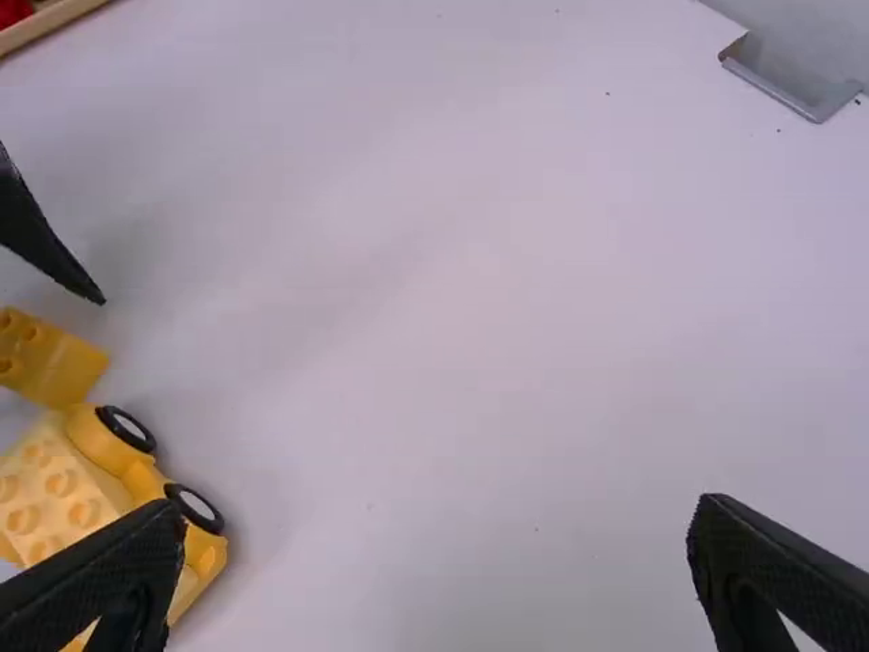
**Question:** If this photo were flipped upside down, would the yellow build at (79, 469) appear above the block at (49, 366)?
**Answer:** Yes

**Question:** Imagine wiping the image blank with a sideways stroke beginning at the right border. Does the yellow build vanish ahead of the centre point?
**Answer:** No

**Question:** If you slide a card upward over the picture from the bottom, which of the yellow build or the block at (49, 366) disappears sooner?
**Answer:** The yellow build

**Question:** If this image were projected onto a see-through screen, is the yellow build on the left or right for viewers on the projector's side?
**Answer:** Left

